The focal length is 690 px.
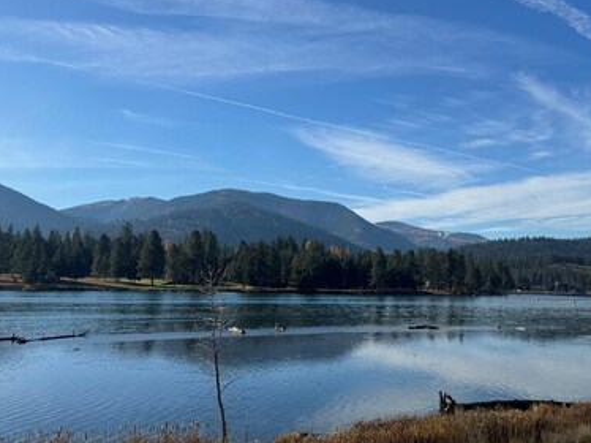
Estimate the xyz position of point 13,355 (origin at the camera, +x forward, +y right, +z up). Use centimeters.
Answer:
(5365, -2131, -1016)

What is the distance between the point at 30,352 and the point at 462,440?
44.4 m

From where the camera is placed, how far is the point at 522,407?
32.7 m

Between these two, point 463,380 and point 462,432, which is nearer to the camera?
point 462,432

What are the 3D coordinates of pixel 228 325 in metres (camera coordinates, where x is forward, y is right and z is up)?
(76.69, -7.31, -11.42)

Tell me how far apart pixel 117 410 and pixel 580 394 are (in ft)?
90.1

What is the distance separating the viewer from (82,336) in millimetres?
67624

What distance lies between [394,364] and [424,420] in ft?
104

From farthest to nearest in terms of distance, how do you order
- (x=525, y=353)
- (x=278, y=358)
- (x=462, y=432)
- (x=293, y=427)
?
(x=525, y=353) → (x=278, y=358) → (x=293, y=427) → (x=462, y=432)

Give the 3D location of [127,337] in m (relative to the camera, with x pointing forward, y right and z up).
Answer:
(67.44, -16.08, -11.19)

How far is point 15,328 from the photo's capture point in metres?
73.3

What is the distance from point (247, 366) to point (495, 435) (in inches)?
1223

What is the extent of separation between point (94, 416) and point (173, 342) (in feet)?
99.1

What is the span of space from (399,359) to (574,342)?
1156 inches

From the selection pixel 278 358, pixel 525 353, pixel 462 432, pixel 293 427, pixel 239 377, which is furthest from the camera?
pixel 525 353

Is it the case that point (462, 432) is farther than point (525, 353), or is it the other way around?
point (525, 353)

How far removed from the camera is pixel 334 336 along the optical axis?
7337 centimetres

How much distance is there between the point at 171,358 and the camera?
2105 inches

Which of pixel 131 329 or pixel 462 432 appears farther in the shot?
pixel 131 329

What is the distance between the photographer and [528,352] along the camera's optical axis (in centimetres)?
6625

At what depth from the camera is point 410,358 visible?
193 feet

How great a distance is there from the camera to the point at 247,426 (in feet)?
100

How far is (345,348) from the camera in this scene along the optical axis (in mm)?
62904
